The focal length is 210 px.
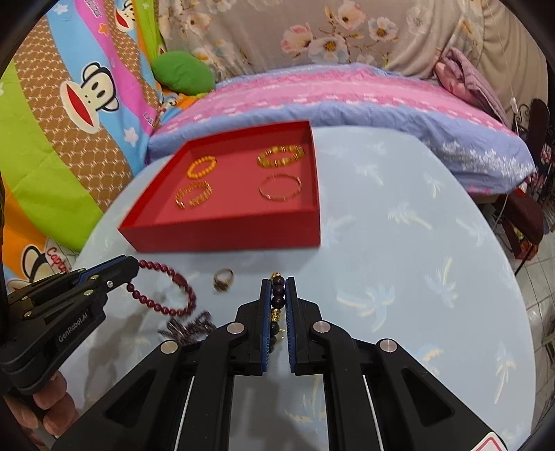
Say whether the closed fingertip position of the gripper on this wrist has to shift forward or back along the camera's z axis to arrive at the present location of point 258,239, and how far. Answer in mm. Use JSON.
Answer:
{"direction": "forward", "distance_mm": 75}

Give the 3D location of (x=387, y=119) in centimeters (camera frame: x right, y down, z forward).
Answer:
(25.0, -26.1, 39.6)

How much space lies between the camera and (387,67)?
31.70 inches

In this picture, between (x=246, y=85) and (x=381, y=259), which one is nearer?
(x=381, y=259)

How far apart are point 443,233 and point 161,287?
1.054 ft

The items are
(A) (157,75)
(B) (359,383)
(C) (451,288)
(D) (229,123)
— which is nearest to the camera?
(B) (359,383)

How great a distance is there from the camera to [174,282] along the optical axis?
20.9 cm

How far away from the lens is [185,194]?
0.318m

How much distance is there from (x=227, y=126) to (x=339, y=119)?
26.5 cm

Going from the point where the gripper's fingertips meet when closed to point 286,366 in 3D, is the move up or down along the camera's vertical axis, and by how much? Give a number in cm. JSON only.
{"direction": "down", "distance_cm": 6.5}

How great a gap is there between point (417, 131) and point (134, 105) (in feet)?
2.532

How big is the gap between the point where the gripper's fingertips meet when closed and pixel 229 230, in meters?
0.091

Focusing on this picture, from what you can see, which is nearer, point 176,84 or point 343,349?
point 343,349

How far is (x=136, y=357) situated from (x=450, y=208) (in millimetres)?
400

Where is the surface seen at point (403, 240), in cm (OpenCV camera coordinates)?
(12.8, 0.7, 19.5)

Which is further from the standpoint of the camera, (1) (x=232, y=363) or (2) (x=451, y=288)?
(2) (x=451, y=288)

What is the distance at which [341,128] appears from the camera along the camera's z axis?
1.301 feet

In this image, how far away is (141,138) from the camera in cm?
47.9

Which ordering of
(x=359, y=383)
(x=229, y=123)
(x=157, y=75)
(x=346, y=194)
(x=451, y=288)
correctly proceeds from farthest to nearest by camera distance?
(x=157, y=75) > (x=229, y=123) > (x=346, y=194) > (x=451, y=288) > (x=359, y=383)

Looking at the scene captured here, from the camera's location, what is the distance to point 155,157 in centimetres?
52.6

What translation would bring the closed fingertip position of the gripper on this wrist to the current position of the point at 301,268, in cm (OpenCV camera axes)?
(2.0, -0.4, 6.9)

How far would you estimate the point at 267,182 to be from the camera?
0.983 feet

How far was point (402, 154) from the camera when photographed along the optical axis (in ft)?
0.995

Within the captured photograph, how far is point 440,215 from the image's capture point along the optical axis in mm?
205

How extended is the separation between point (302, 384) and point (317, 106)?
508 mm

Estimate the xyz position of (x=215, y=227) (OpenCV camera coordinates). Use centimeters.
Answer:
(-5.8, -0.6, 19.4)

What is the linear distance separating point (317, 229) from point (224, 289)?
0.102m
